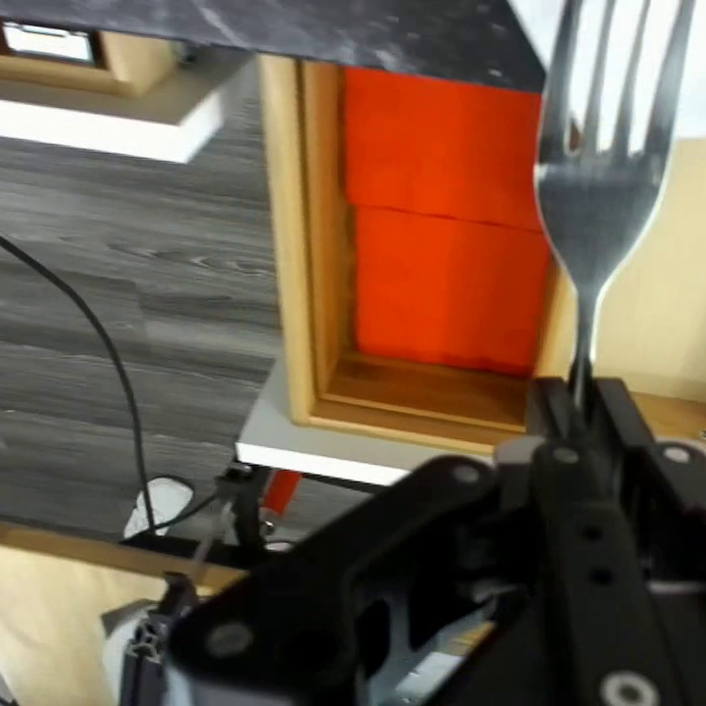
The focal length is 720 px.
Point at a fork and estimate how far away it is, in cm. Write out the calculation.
Pixel: (597, 179)
Edge pixels: (536, 190), (656, 209)
Span in the image = √((656 - 536)² + (209 - 190)²) = 121 px
Physical span ≈ 2.6 cm
Distance from the camera = focal length · physical span / span in the image = 720 · 2.6 / 121 = 15.5 cm
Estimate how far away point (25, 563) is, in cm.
49.4
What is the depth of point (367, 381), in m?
0.518
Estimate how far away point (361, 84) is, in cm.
41.2
